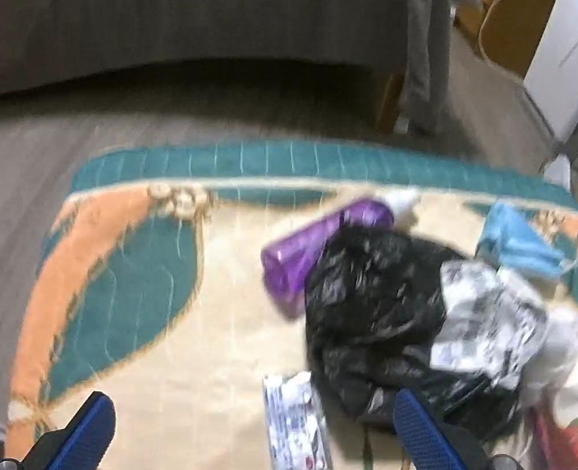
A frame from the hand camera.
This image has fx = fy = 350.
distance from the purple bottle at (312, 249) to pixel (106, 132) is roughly 649 millimeters
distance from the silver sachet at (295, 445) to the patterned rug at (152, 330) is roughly 103 millimeters
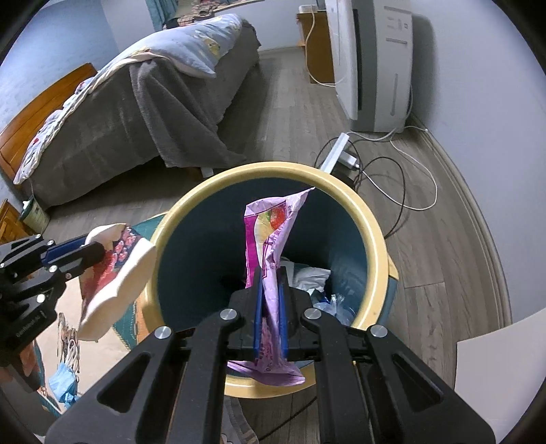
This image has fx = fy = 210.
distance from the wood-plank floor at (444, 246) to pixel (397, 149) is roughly 389 millimeters
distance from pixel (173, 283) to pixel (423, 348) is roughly 469 millimeters
